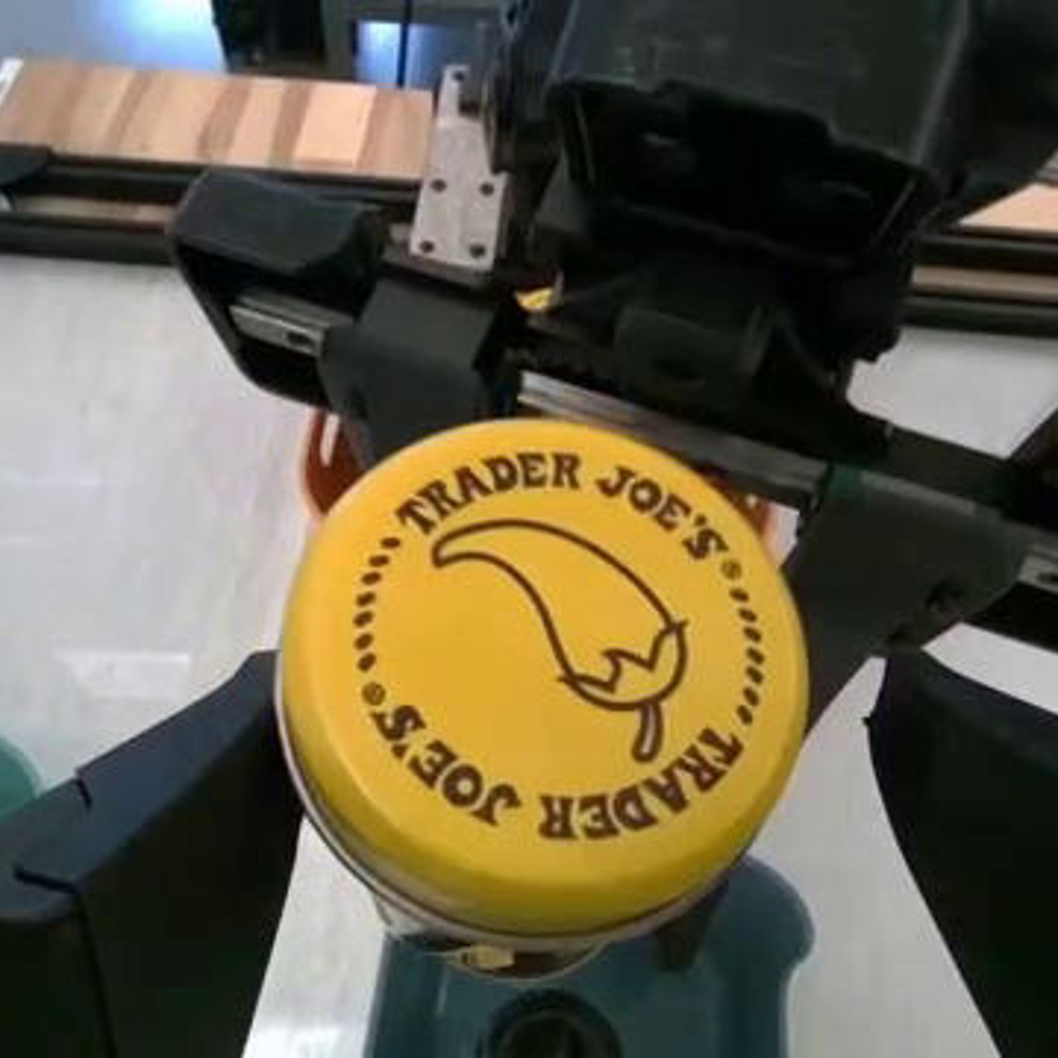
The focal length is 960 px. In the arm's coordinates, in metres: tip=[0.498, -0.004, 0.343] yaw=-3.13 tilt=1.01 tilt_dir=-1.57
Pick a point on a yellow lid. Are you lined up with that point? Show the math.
Yellow lid: pixel (542, 659)
Going straight down, the gripper lands at: (590, 704)
Offset right in the picture ~ -0.007 m
Offset up in the picture ~ -0.010 m (measured parallel to the ground, though from here the point appears above the landing spot)
Picture right, in the arm's axes = (cos(yaw), sin(yaw)) = (cos(-3.13), sin(-3.13)) = (-1.000, -0.012)
Picture up, in the arm's axes = (-sin(yaw), cos(yaw)) = (0.012, -1.000)
Move = offset right * picture right + offset up * picture up = -0.007 * (-1.000, -0.012) + (-0.010) * (0.012, -1.000) = (0.007, 0.010) m
Goal = tip + move = (0.498, -0.004) + (0.007, 0.010) = (0.505, 0.006) m
Distance to move = sqrt(0.007**2 + 0.010**2) = 0.012 m
Lined up (within 0.02 m)? 0.012 < 0.02, so yes
